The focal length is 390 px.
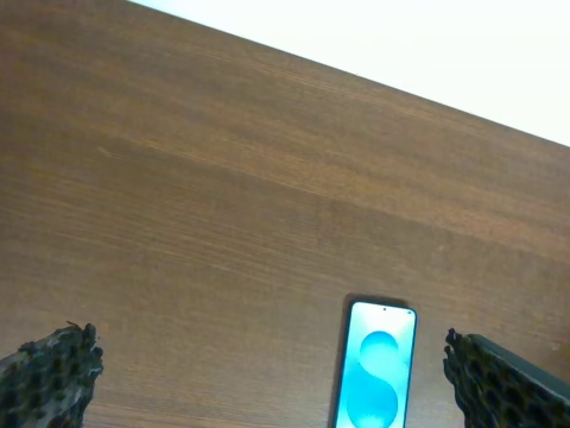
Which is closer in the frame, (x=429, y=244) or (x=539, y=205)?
(x=429, y=244)

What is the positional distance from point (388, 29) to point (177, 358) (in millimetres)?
379

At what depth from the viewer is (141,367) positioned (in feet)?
1.203

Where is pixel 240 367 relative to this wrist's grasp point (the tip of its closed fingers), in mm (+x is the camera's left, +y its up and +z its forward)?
(43, -120, 290)

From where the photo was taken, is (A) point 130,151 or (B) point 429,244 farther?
(B) point 429,244

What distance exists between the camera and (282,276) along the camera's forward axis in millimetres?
406

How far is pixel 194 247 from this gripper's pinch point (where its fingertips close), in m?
0.310

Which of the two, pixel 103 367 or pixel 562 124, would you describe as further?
pixel 562 124

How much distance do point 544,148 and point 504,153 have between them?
6.2 centimetres

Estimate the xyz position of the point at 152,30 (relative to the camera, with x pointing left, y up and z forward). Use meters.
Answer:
(0.143, 0.197, 0.411)

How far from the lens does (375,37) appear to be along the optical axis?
385mm

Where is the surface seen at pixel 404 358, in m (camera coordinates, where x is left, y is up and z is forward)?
(-0.127, -0.154, 0.411)

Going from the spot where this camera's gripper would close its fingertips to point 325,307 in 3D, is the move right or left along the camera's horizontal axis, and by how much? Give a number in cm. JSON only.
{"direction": "right", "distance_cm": 4.5}

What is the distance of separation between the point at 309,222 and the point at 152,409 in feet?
0.787

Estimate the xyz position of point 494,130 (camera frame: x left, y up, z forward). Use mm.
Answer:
(-262, 105, 482)

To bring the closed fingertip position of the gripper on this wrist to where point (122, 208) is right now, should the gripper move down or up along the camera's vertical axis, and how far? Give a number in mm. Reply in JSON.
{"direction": "up", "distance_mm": 39}

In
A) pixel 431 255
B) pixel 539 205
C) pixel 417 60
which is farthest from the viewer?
pixel 539 205

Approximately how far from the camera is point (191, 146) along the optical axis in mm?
404

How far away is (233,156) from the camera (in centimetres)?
41.2

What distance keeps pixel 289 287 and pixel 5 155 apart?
0.308 meters

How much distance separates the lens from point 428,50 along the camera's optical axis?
1.266 feet

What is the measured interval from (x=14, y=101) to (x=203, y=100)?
18.4 centimetres

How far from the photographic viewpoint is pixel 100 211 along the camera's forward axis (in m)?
0.378

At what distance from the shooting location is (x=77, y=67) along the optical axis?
1.284ft

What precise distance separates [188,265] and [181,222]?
0.144 ft

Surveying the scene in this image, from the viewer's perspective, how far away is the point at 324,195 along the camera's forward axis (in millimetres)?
427

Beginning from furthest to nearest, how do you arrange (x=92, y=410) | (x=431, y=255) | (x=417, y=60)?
(x=431, y=255), (x=417, y=60), (x=92, y=410)
